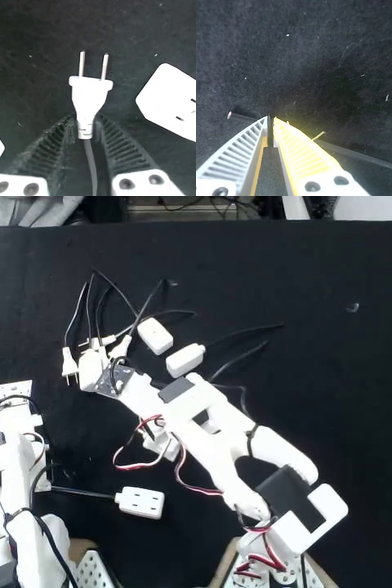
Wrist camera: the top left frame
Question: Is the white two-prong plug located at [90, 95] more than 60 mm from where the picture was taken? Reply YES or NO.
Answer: YES

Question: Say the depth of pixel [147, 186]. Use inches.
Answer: 2.9 in

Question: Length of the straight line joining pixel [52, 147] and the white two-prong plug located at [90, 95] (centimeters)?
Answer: 3.4 cm

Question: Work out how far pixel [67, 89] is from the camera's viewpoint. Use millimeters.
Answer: 114 mm

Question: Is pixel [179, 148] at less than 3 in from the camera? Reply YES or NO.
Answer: NO

